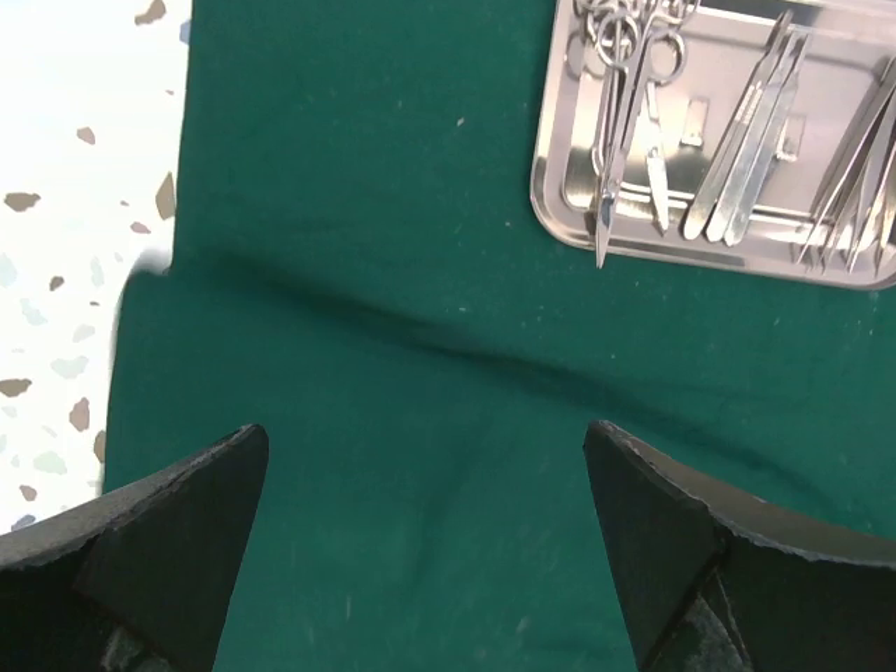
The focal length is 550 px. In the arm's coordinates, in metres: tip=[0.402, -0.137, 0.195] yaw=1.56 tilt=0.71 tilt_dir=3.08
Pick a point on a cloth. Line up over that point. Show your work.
Cloth: at (368, 297)
Where the gripper would land: (424, 341)
Gap right in the image ~ -0.032 m
Gap up in the image ~ 0.026 m
Image right, in the arm's axes = (cos(yaw), sin(yaw)) = (cos(1.56), sin(1.56)) = (0.011, 1.000)
Image up, in the arm's axes = (-sin(yaw), cos(yaw)) = (-1.000, 0.011)
Move = gap right * image right + gap up * image up = -0.032 * (0.011, 1.000) + 0.026 * (-1.000, 0.011) = (-0.026, -0.032) m
New position = tip + move = (0.402, -0.137) + (-0.026, -0.032) = (0.376, -0.169) m
Distance to move = sqrt((-0.026)**2 + (-0.032)**2) = 0.041 m
Lined up before the move (within 0.02 m)? 0.041 >= 0.02, so no
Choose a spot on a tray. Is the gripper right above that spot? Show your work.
Tray: at (854, 34)
Where the gripper would land: (424, 341)
Gap right in the image ~ 0.248 m
Gap up in the image ~ 0.180 m
Image right, in the arm's axes = (cos(yaw), sin(yaw)) = (cos(1.56), sin(1.56)) = (0.011, 1.000)
Image up, in the arm's axes = (-sin(yaw), cos(yaw)) = (-1.000, 0.011)
Move = gap right * image right + gap up * image up = 0.248 * (0.011, 1.000) + 0.180 * (-1.000, 0.011) = (-0.177, 0.250) m
New position = tip + move = (0.402, -0.137) + (-0.177, 0.250) = (0.225, 0.113) m
Distance to move = sqrt((-0.177)**2 + 0.250**2) = 0.306 m
Lined up (within 0.02 m)? 0.306 >= 0.02, so no
